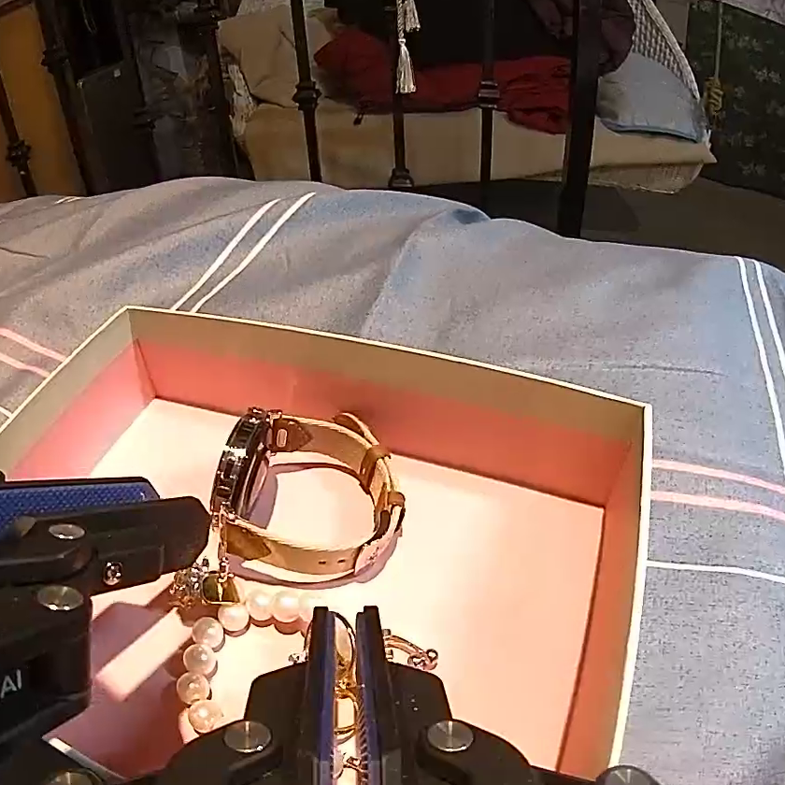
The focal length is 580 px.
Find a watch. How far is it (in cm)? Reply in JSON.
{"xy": [265, 434], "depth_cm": 18.0}
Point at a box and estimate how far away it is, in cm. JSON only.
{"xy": [515, 561], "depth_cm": 17.9}
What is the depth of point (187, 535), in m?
0.135
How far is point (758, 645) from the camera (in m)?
0.145
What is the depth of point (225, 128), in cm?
106.9
